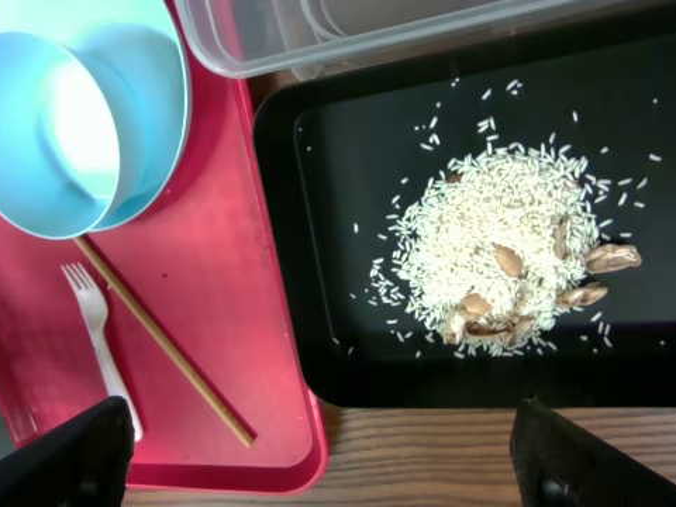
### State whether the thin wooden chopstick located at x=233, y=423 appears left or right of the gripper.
Left

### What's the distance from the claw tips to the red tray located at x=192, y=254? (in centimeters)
24.0 cm

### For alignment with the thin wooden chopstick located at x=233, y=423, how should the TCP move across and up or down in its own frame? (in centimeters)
6.8 cm left and 19.2 cm down

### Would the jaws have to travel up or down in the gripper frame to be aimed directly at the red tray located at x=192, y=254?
Down

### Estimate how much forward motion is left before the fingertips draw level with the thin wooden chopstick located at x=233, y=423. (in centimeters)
19.0 cm

